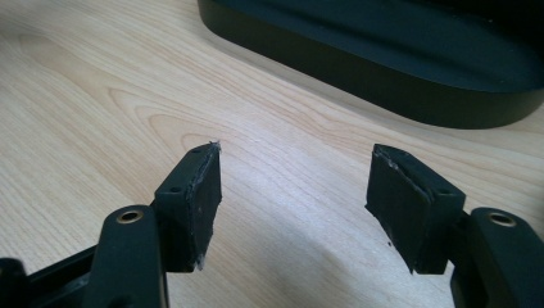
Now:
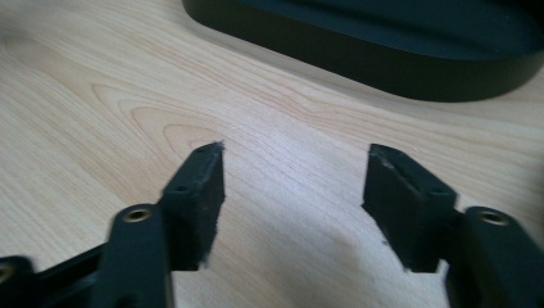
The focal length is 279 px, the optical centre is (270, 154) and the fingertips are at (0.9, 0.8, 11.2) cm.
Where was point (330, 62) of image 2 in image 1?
[346, 82]
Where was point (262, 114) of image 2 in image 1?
[279, 129]
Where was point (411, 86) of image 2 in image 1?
[423, 111]
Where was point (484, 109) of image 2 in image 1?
[492, 137]
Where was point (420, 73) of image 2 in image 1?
[433, 100]
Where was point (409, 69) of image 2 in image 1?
[424, 96]
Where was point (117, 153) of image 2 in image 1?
[134, 159]
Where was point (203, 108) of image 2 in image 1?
[221, 119]
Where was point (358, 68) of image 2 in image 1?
[374, 91]
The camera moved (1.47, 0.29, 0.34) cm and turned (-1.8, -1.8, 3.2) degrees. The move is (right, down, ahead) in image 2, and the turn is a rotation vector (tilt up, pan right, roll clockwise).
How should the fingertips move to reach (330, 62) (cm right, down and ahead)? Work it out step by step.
Same point in image 1: (346, 82)
Lens distortion: small
Without the rotation = (346, 82) rotated by (1.8, 1.8, -3.2) degrees = (352, 67)
Disparity in x = 352 - 330 = 22 px
Pixels from centre = 352 - 270 = 82 px
Depth = (focal length * move right - pixels from centre * move ahead) / disparity = (279 * 1.47 - 82 * 0.34) / 22 = (410.13 - 27.88) / 22 = 382.25 / 22 = 17.4 cm
Right of the camera = (x - centre x) * depth / focal length = (330 - 270) * 17.4 / 279 = 3.7 cm
Down from the camera = (y - centre y) * depth / focal length = (62 - 154) * 17.4 / 279 = -5.7 cm
Offset = (right, down, depth) - fingertips = (3.7, -5.7, 17.4) - (0.9, 0.8, 11.2) = (2.8, -6.5, 6.2) cm
Between the fingers? no
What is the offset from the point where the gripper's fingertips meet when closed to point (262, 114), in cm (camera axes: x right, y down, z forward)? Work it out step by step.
Same point in image 1: (279, 129)
Lens distortion: small
Without the rotation = (279, 129) rotated by (1.8, 1.8, -3.2) degrees = (286, 119)
Disparity in x = 286 - 262 = 24 px
Pixels from centre = 286 - 270 = 16 px
Depth = (focal length * move right - pixels from centre * move ahead) / disparity = (279 * 1.47 - 16 * 0.34) / 24 = (410.13 - 5.44) / 24 = 404.69 / 24 = 16.9 cm
Right of the camera = (x - centre x) * depth / focal length = (262 - 270) * 16.9 / 279 = -0.5 cm
Down from the camera = (y - centre y) * depth / focal length = (114 - 154) * 16.9 / 279 = -2.4 cm
Offset = (right, down, depth) - fingertips = (-0.5, -2.4, 16.9) - (0.9, 0.8, 11.2) = (-1.4, -3.2, 5.7) cm
Between the fingers? no
